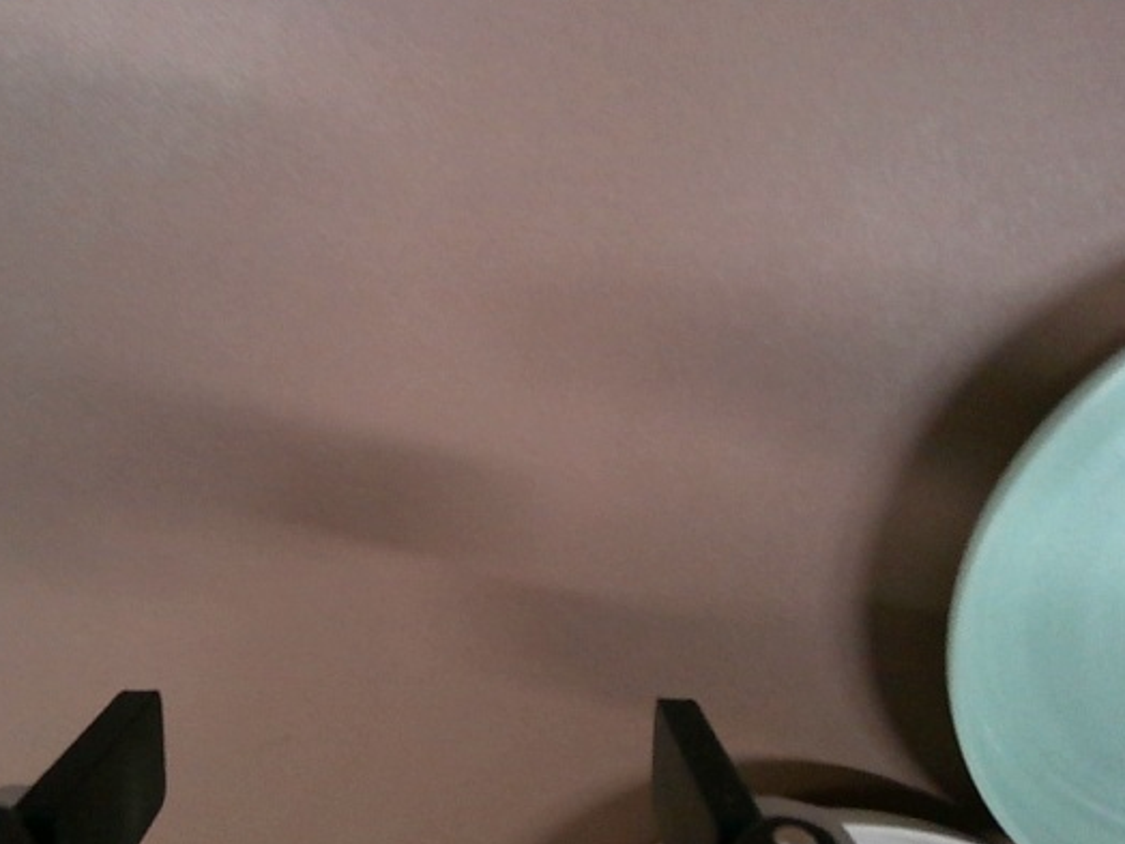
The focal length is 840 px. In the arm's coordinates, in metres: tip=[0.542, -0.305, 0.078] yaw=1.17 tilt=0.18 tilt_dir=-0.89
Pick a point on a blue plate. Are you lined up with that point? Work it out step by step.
Blue plate: pixel (1044, 641)
Going straight down, the gripper lands at: (451, 563)
Gap right in the image ≈ 0.163 m
Gap up in the image ≈ -0.017 m
Image right, in the arm's axes = (cos(yaw), sin(yaw)) = (cos(1.17), sin(1.17)) = (0.390, 0.921)
Image up, in the arm's axes = (-sin(yaw), cos(yaw)) = (-0.921, 0.390)
Move = gap right × image right + gap up × image up = 0.163 × (0.390, 0.921) + (-0.017) × (-0.921, 0.390) = (0.079, 0.143) m
New position = tip + move = (0.542, -0.305) + (0.079, 0.143) = (0.621, -0.162) m
Distance to move = √(0.079² + 0.143²) = 0.163 m
Lined up (within 0.02 m)? 0.163 ≥ 0.02, so no
